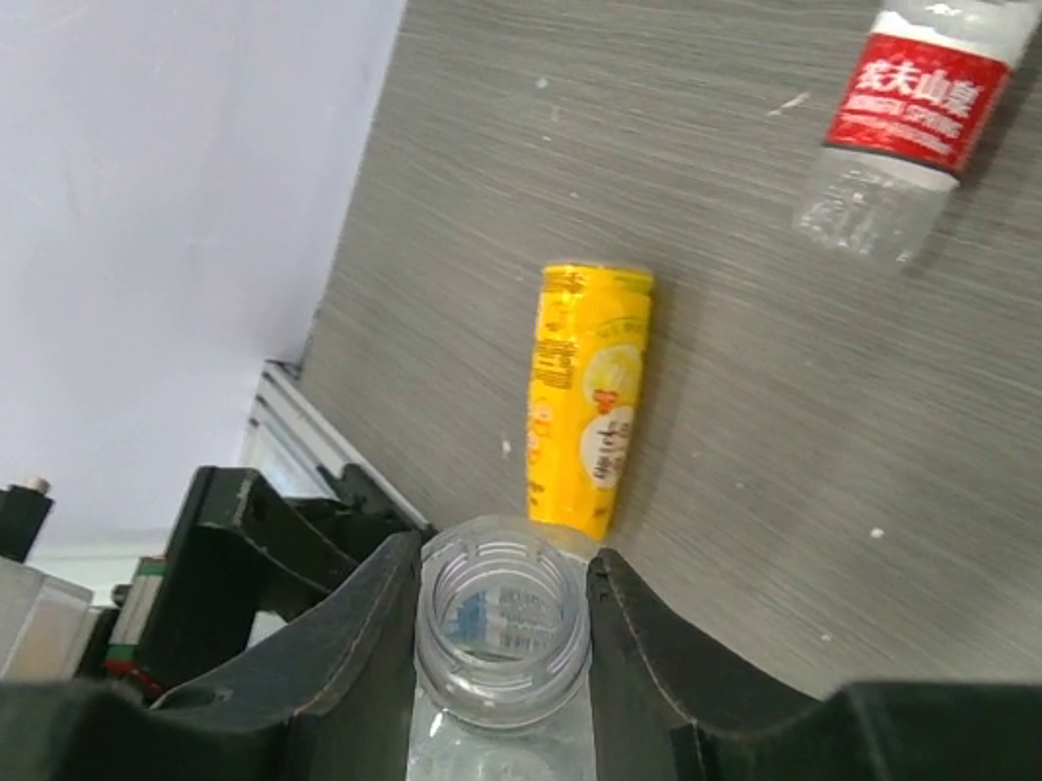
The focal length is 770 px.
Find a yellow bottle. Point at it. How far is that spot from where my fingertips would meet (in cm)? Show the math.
Where the fingertips would meet: pixel (504, 559), depth ≈ 14.9 cm
Yellow bottle: pixel (591, 335), depth ≈ 44.5 cm
Ahead = object depth − fingertip depth = 44.5 − 14.9 = 29.6 cm
Right of the fingertips ≈ 4.5 cm
Down from the fingertips ≈ -9.4 cm
Distance = √(ahead² + right² + down²) = √(29.6² + 4.5² + (-9.4)²) = 31.4 cm
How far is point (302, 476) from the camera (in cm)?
79.7
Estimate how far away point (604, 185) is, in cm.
51.5
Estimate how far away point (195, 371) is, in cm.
82.1
